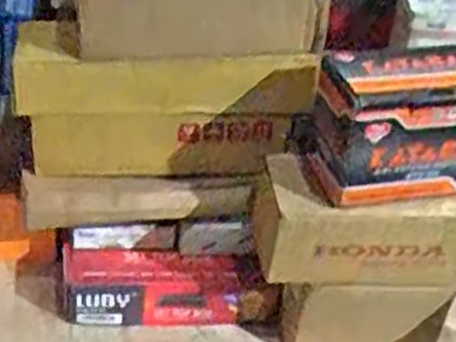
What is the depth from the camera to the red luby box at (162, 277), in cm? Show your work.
Edge pixels: (60, 279), (242, 291)
True span parallel to the image plane ≈ 16.5 cm
Span in pixels = sqrt((242 - 60)^2 + (291 - 279)^2) = 182 px
Focal length ≈ 820 px
Depth = focal length * true span / span in pixels = 820 * 16.5 / 182 = 74.3 cm
